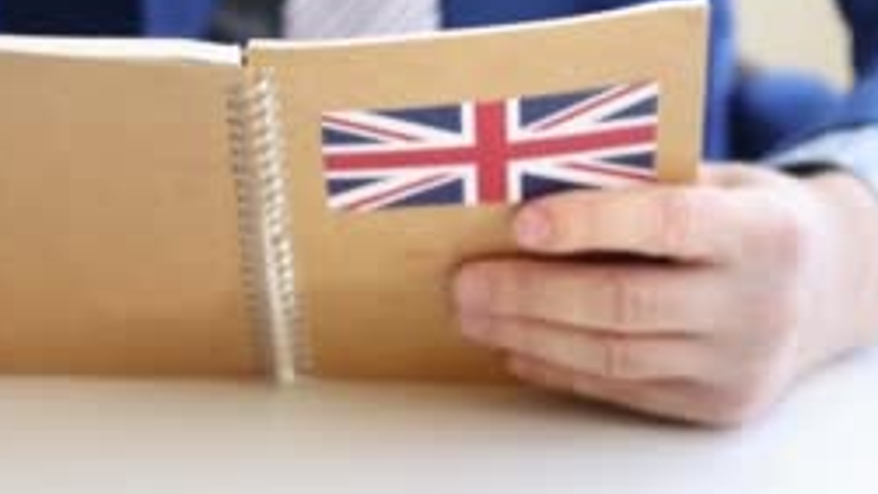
- I want to know how far the union jack flag sticker at (491, 148) is from the camera. (Unit: centimetres)
= 145
- If you measured the union jack flag sticker at (491, 148) with a tape, what would you get along its longest side, in centimetres?
= 12
- Tell me the distance from the viewpoint to the kraft paper notebook cover at (232, 183). (Unit: centimetres)
= 146
- Compute the norm of the vector from the kraft paper notebook cover at (232, 183) to the union jack flag sticker at (491, 148). (Unit: centimetres)
= 9
